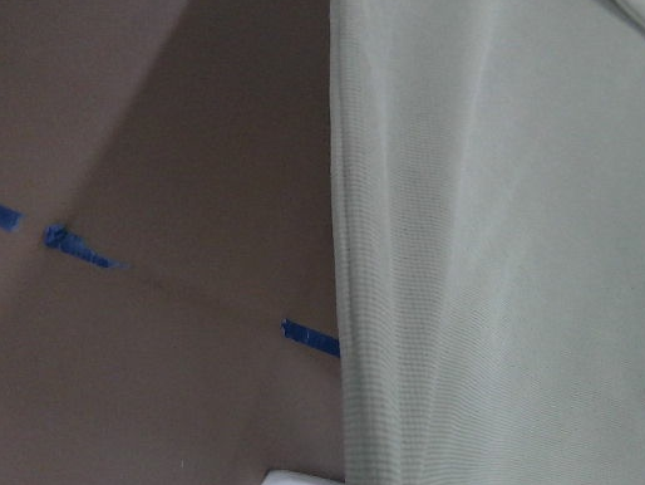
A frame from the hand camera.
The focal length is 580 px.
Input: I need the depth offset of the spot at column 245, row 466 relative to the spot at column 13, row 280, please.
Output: 5.9 cm behind.
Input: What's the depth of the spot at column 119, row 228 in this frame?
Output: I'd say 30.3 cm.
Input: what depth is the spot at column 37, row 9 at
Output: Looks like 27.9 cm.
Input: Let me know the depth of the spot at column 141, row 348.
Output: It's about 31.4 cm away.
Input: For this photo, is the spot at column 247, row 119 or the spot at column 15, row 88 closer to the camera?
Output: The spot at column 15, row 88, I think.
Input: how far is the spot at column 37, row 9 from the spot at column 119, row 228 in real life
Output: Roughly 10.8 cm in a straight line.
